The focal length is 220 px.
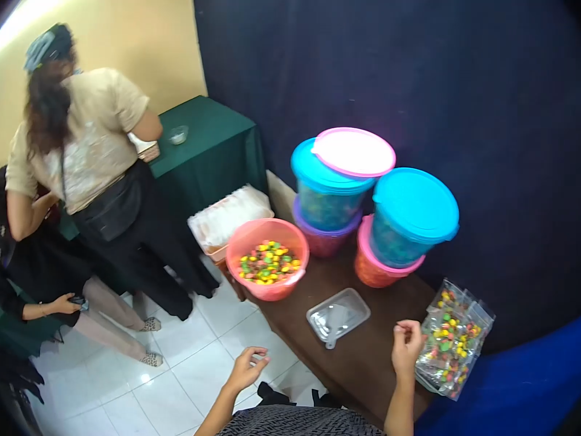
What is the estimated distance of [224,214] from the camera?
0.879 meters

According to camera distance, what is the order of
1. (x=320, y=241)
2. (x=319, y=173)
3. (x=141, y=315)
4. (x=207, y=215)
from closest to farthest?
(x=319, y=173), (x=320, y=241), (x=207, y=215), (x=141, y=315)

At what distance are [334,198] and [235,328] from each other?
100.1 centimetres

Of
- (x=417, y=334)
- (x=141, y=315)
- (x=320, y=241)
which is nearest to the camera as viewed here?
(x=417, y=334)

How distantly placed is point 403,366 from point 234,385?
0.308 m

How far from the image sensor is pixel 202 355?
102.1 cm

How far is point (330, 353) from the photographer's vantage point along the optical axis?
53.5 cm

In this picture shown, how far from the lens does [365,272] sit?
2.076ft

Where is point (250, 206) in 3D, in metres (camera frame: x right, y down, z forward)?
(-0.162, -0.046, 0.888)

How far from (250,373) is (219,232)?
574mm

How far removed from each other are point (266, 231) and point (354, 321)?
0.386 meters

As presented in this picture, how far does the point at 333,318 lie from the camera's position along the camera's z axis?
1.946 feet

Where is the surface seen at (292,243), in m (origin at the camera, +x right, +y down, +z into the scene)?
(0.006, 0.084, 0.739)

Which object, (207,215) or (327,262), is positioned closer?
(327,262)

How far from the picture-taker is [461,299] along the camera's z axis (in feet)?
1.651

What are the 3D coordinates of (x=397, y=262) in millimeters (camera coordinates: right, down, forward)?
(263, 111, 500)

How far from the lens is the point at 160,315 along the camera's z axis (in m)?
1.177

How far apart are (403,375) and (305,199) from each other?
0.465m

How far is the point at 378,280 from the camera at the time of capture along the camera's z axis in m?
0.611

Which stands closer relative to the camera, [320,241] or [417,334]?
[417,334]

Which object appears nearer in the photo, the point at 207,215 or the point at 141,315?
the point at 207,215

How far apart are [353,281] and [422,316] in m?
0.264

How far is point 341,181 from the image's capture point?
48.6cm
